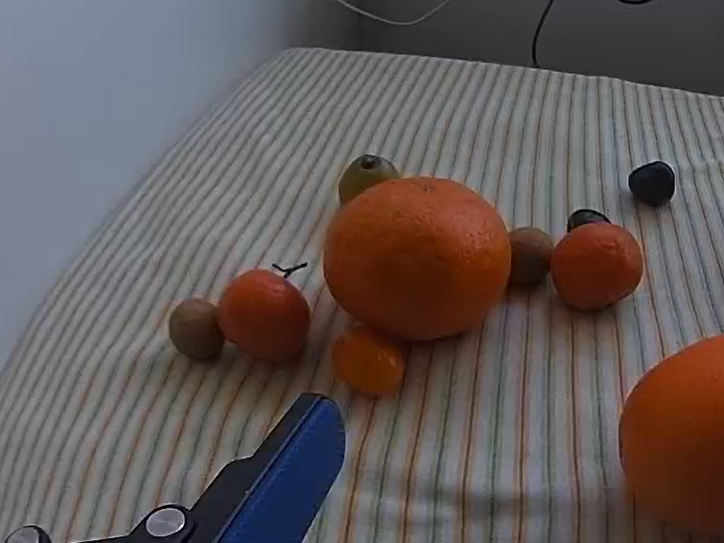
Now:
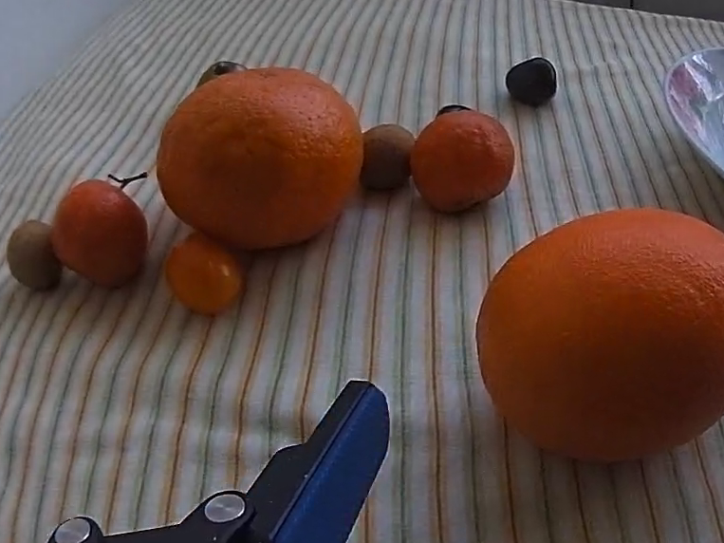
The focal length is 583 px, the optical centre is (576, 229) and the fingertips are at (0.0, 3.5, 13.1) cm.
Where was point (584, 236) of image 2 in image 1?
[708, 355]
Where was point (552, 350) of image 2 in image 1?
[679, 448]
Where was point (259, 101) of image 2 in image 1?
[426, 217]
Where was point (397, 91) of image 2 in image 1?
[528, 187]
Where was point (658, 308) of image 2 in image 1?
out of view
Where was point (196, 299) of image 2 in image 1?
[362, 383]
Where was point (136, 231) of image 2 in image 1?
[301, 317]
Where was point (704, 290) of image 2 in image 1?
out of view
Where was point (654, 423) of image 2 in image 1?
out of view
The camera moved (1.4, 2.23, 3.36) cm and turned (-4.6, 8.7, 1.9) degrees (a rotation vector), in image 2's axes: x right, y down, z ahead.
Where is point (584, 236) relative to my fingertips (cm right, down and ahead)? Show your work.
In image 1: (708, 355)
Lens distortion: too large to triangulate
Depth by eye ≈ 13.3 cm
Right of the camera = (x − centre x) × depth ÷ focal length = (584 − 576) × 13.3 ÷ 583 = 0.2 cm
Down from the camera = (y − centre y) × depth ÷ focal length = (236 − 229) × 13.3 ÷ 583 = 0.2 cm
Offset = (right, down, depth) − fingertips = (0.2, 0.2, 13.3) − (0.0, 3.5, 13.1) = (0.2, -3.3, 0.2) cm
Between the fingers? no
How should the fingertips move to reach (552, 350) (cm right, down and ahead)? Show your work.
In image 1: (679, 448)
Lens distortion: too large to triangulate
Depth by eye ≈ 12.1 cm
Right of the camera = (x − centre x) × depth ÷ focal length = (552 − 576) × 12.1 ÷ 583 = -0.5 cm
Down from the camera = (y − centre y) × depth ÷ focal length = (350 − 229) × 12.1 ÷ 583 = 2.5 cm
Offset = (right, down, depth) − fingertips = (-0.5, 2.5, 12.1) − (0.0, 3.5, 13.1) = (-0.5, -1.0, -1.0) cm
Between the fingers? maybe
